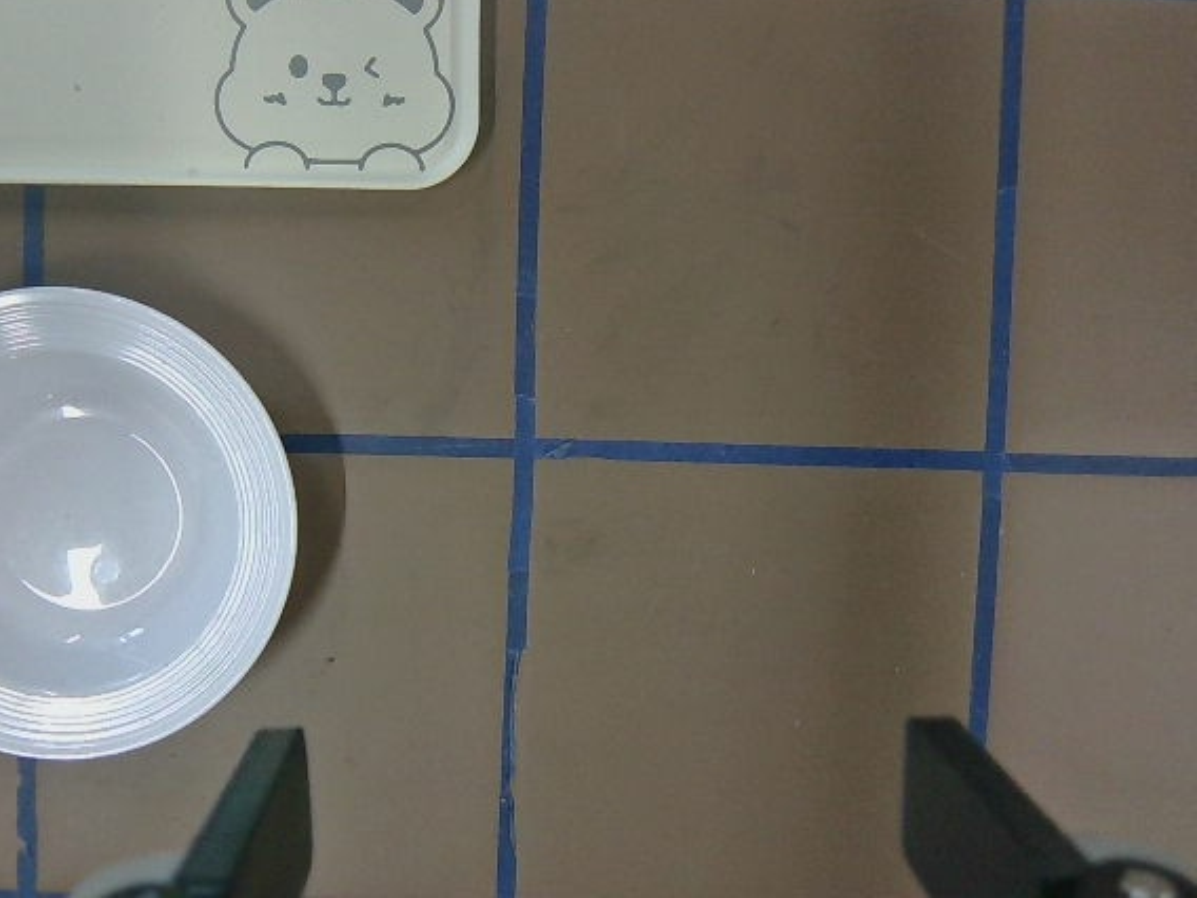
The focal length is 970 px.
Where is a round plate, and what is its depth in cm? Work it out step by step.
Position in the image: (74, 513)
Edge pixels: (72, 289), (72, 757)
Apparent size = 757 − 289 = 468 px
True size ≈ 22.4 cm
Depth = focal length × true size ÷ apparent size = 970 × 22.4 ÷ 468 = 46.4 cm
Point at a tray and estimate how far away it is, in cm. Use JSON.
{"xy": [97, 34], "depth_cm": 47.3}
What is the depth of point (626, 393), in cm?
49.2
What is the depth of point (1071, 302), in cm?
49.3
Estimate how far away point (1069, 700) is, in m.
0.505
